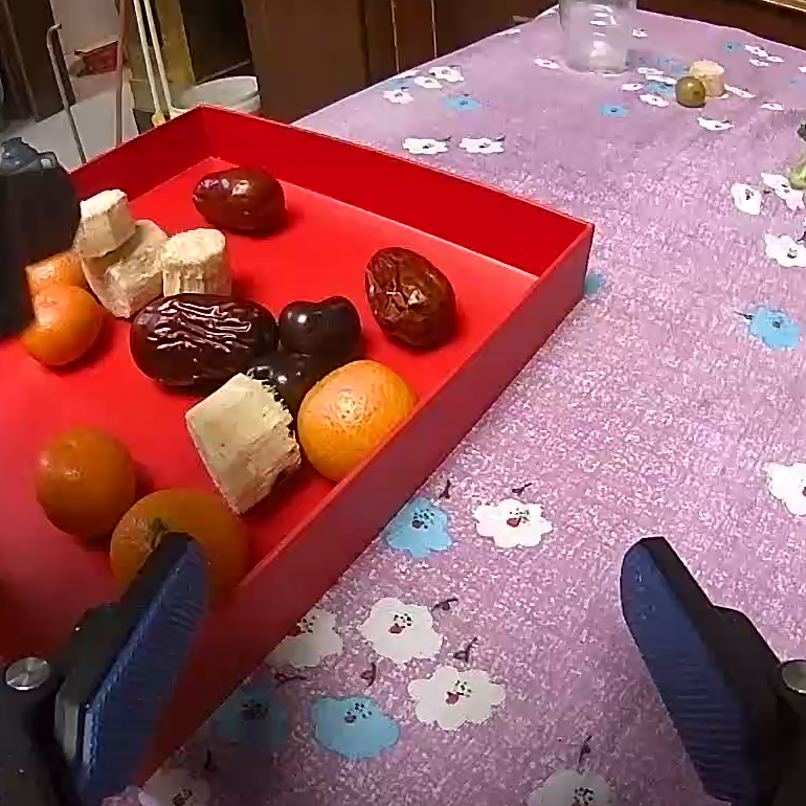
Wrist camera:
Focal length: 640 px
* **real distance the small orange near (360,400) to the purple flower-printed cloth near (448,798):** 4.1 inches.
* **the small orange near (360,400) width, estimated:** 1.3 inches.
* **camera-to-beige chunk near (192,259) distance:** 8.8 inches.
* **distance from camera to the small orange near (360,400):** 6.8 inches.
